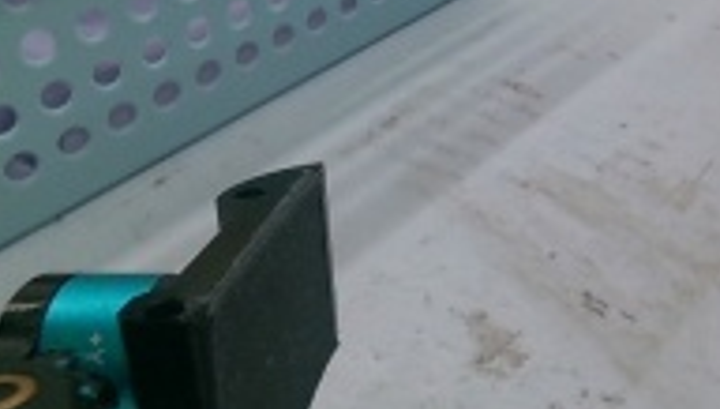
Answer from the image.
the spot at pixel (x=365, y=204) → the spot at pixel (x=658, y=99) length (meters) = 0.12
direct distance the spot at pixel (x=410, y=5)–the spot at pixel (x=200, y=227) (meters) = 0.13
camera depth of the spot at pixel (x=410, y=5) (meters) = 0.32
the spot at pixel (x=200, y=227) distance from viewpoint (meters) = 0.25
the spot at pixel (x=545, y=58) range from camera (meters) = 0.31
